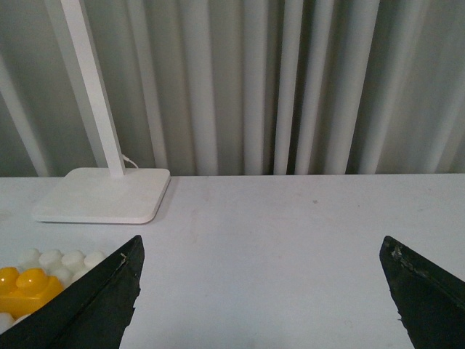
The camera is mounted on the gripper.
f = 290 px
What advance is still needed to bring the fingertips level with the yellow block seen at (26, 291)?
The yellow block seen at (26, 291): 5.0 in.
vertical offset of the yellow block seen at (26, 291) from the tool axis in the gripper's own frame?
It's 7.3 in down in the gripper's frame.
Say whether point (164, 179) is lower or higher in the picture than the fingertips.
Point (164, 179) is higher in the picture.
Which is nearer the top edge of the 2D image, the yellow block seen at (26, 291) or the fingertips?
The fingertips are closer to the top edge than the yellow block seen at (26, 291).
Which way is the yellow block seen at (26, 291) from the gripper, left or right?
It's left for the yellow block seen at (26, 291).
